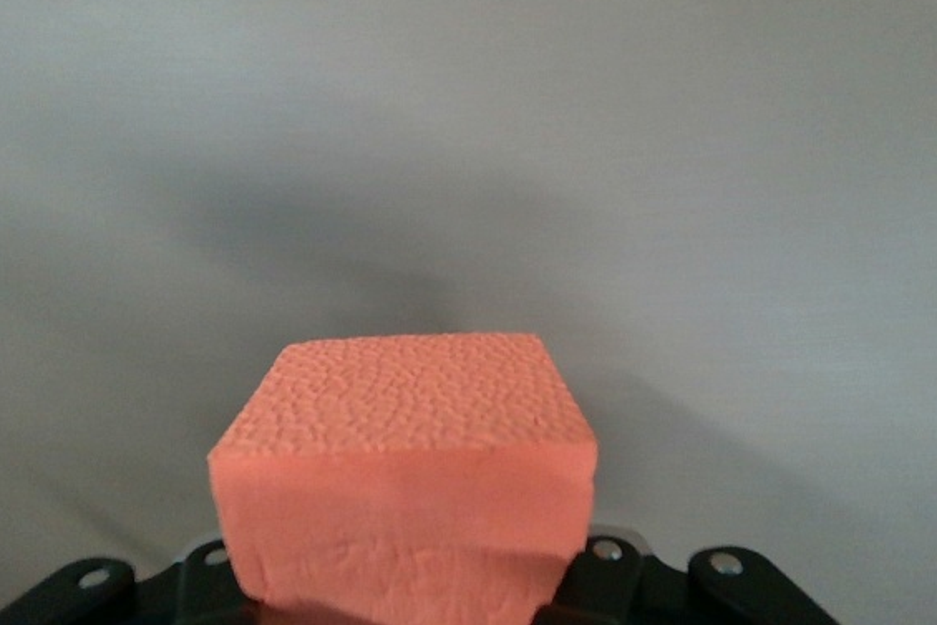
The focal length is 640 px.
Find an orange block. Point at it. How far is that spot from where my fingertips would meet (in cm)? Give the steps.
Where the fingertips would meet: at (422, 489), depth: about 16.4 cm
Orange block: at (403, 478), depth: about 10.0 cm
Ahead = object depth - fingertip depth = 10.0 - 16.4 = -6.4 cm
Right of the fingertips: about 0.1 cm
Down from the fingertips: about -2.5 cm
Total distance = sqrt(ahead^2 + right^2 + down^2) = sqrt((-6.4)^2 + 0.1^2 + (-2.5)^2) = 6.9 cm
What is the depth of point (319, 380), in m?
0.12
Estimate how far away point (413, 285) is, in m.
0.22
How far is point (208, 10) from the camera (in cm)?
23.4
